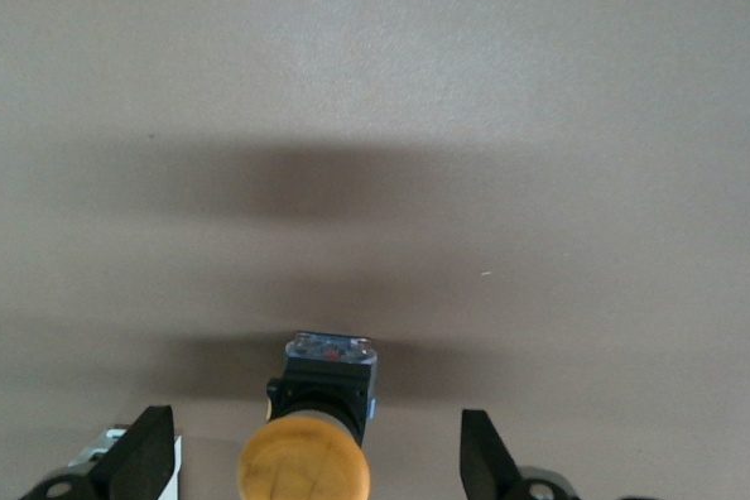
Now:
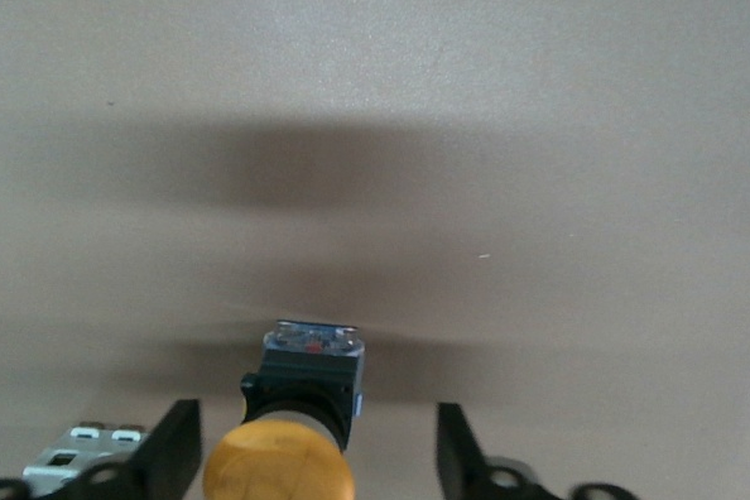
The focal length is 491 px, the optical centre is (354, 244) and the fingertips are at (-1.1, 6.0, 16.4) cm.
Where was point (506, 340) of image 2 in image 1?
[510, 349]
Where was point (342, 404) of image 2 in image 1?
[358, 406]
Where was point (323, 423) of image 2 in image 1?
[341, 421]
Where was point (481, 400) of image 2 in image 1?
[489, 403]
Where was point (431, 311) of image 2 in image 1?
[439, 322]
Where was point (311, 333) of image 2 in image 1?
[328, 343]
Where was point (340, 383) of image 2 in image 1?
[355, 387]
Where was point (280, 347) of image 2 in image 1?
[301, 356]
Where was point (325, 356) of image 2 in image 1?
[341, 364]
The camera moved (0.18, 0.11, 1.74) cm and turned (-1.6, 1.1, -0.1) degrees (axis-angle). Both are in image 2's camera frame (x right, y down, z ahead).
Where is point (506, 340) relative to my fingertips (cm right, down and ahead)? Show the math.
Same point in image 1: (510, 349)
Lens distortion: small
With the camera's turn undone = (510, 349) rotated by (1.6, -1.1, 0.1) degrees = (499, 334)
Disparity in x = 499 − 506 = -7 px, too small to triangulate
Estimated depth ≈ 19.4 cm
Right of the camera = (x − centre x) × depth ÷ focal length = (506 − 354) × 19.4 ÷ 491 = 6.0 cm
Down from the camera = (y − centre y) × depth ÷ focal length = (340 − 244) × 19.4 ÷ 491 = 3.8 cm
From the fingertips = (right, down, depth) − fingertips = (6.0, 3.8, 19.4) − (-1.1, 6.0, 16.4) = (7.1, -2.2, 3.0) cm
Between the fingers? no
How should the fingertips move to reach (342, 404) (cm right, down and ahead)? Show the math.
Same point in image 1: (358, 406)
Lens distortion: small
With the camera's turn undone = (358, 406) rotated by (1.6, -1.1, 0.1) degrees = (348, 391)
Disparity in y = 391 − 404 = -13 px
Pixels from centre = 391 − 244 = 147 px
Depth = (focal length × move down − pixels from centre × move ahead) ÷ disparity = (491 × 0.11 − 147 × 1.74) ÷ (-13) = (54.01 − 255.78) ÷ (-13) = -201.77 ÷ (-13) = 15.5 cm
Right of the camera = (x − centre x) × depth ÷ focal length = (342 − 354) × 15.5 ÷ 491 = -0.4 cm
Down from the camera = (y − centre y) × depth ÷ focal length = (404 − 244) × 15.5 ÷ 491 = 5.1 cm
From the fingertips = (right, down, depth) − fingertips = (-0.4, 5.1, 15.5) − (-1.1, 6.0, 16.4) = (0.7, -0.9, -0.9) cm
Between the fingers? yes
